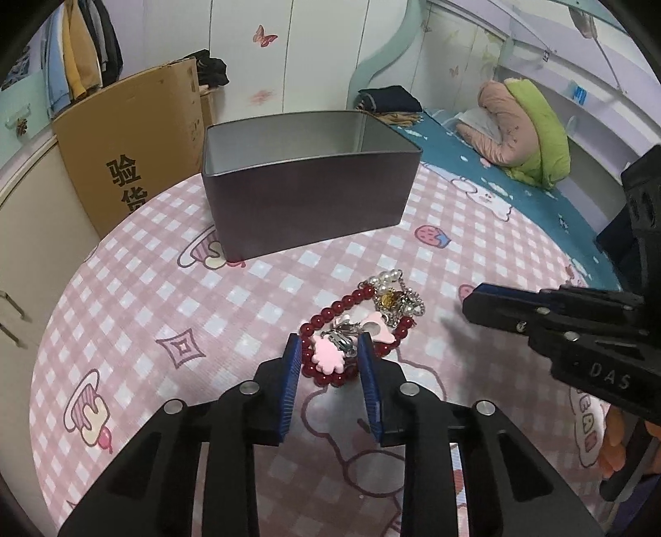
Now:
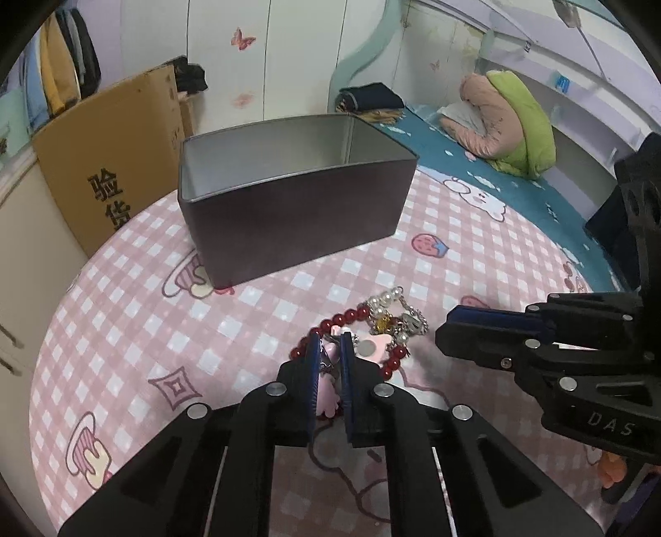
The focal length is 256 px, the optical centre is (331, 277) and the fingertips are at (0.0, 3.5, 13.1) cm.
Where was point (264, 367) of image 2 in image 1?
[266, 332]
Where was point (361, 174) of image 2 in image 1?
[368, 162]
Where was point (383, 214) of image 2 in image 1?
[388, 203]
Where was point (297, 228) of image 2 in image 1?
[308, 209]
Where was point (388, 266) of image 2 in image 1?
[391, 251]
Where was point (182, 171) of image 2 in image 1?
[206, 151]
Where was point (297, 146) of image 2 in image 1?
[313, 135]
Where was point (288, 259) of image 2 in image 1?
[298, 238]
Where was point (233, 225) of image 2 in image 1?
[250, 201]
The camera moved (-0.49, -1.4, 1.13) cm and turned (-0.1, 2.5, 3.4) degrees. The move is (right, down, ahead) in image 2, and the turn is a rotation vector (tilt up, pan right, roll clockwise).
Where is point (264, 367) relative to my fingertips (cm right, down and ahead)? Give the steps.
In image 1: (266, 332)
Lens distortion: too large to triangulate
Depth ~ 12.5 cm
Right of the camera ~ -3.5 cm
Down from the camera ~ 4.7 cm
From the fingertips = (right, down, depth) - fingertips = (-3.5, 4.7, 12.5) - (0.0, 3.5, 13.1) = (-3.5, 1.2, -0.6) cm
Is that point where the fingertips would close? maybe
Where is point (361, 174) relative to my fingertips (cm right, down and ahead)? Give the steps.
In image 1: (368, 162)
Lens distortion: too large to triangulate
Depth ~ 13.3 cm
Right of the camera ~ 1.6 cm
Down from the camera ~ -5.7 cm
From the fingertips = (right, down, depth) - fingertips = (1.6, -5.7, 13.3) - (0.0, 3.5, 13.1) = (1.6, -9.2, 0.2) cm
Is that point where the fingertips would close? no
